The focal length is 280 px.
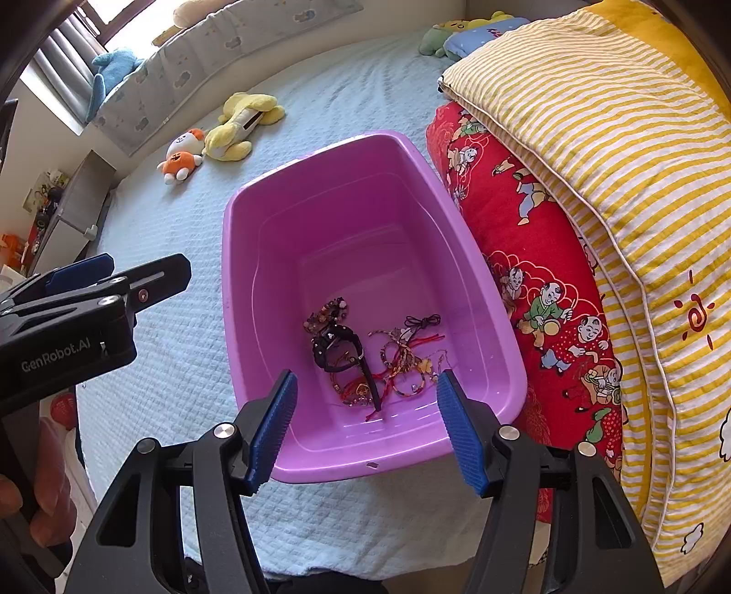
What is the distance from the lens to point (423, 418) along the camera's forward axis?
361mm

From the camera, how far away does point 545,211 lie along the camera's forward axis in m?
0.208

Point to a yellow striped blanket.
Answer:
[617,160]

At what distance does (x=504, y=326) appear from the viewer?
21.0cm

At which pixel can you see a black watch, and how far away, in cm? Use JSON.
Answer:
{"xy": [336, 347], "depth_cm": 41.8}

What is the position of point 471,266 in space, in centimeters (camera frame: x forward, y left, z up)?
(23.1, -9.1, 4.0)

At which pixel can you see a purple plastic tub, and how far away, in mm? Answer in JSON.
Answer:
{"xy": [256, 283], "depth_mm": 330}

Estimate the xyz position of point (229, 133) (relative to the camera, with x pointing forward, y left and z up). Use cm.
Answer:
(53.6, 34.6, 44.7)

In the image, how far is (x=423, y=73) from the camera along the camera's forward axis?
1.929ft

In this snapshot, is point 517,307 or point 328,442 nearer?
point 517,307

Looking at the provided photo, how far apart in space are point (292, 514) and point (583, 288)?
1.605 ft

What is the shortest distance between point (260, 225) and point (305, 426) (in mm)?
278

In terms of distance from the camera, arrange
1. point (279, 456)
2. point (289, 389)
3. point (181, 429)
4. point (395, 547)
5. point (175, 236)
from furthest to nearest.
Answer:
point (175, 236), point (181, 429), point (395, 547), point (279, 456), point (289, 389)

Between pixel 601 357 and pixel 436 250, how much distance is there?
22.5 centimetres

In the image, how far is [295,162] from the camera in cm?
31.1

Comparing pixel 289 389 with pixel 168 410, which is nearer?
pixel 289 389

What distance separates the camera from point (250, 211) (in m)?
0.339

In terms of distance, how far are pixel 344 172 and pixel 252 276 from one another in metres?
0.181

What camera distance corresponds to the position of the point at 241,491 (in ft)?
0.208

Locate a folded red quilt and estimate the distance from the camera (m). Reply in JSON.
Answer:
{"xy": [526, 238], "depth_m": 0.225}

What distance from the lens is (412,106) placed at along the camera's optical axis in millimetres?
547
